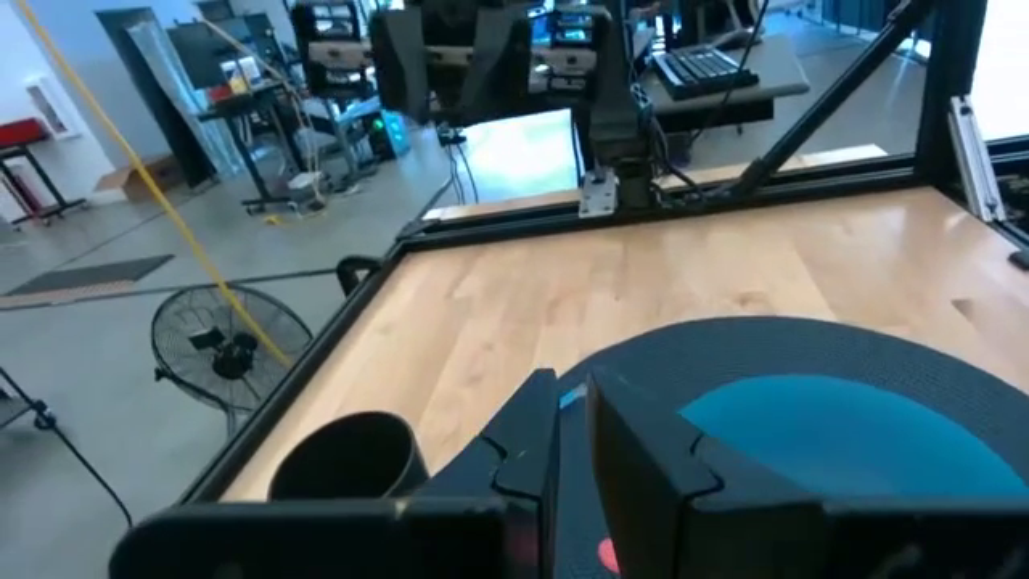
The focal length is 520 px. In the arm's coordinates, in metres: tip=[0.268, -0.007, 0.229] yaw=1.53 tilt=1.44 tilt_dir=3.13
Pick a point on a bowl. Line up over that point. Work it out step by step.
Bowl: at (851, 422)
Spot straight below the gripper: below the picture
Offset right in the picture ≈ 0.158 m
Offset up in the picture ≈ 0.153 m
Picture right, in the arm's axes = (cos(yaw), sin(yaw)) = (cos(1.53), sin(1.53)) = (0.041, 0.999)
Picture up, in the arm's axes = (-sin(yaw), cos(yaw)) = (-0.999, 0.041)
Move = offset right × picture right + offset up × picture up = 0.158 × (0.041, 0.999) + 0.153 × (-0.999, 0.041) = (-0.146, 0.164) m
New position = tip + move = (0.268, -0.007) + (-0.146, 0.164) = (0.122, 0.157) m
Length of the move = √((-0.146)² + 0.164²) = 0.220 m
Lined up already (within 0.02 m)? 0.220 ≥ 0.02, so no
